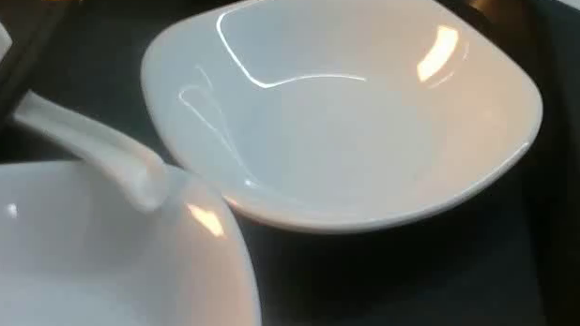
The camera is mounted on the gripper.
Between the surface at column 241, row 163 and the surface at column 26, row 321, the one lying at greater depth is the surface at column 241, row 163.
Going straight from the surface at column 241, row 163 to the surface at column 49, row 176 covers 2.5 inches.
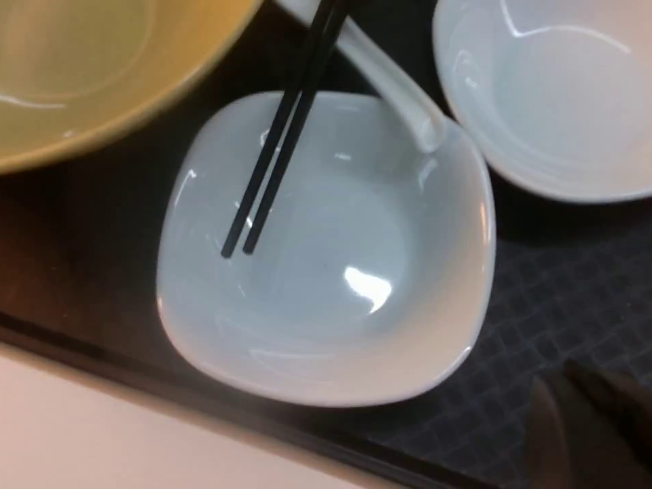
Going straight from the surface at column 633, row 255 to the surface at column 504, row 408 covers 3.5 inches.
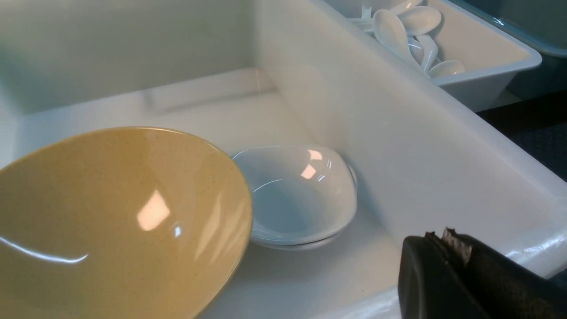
Going straight from the surface at column 360, row 13 to the surface at column 67, row 261 covers 21.7 inches.
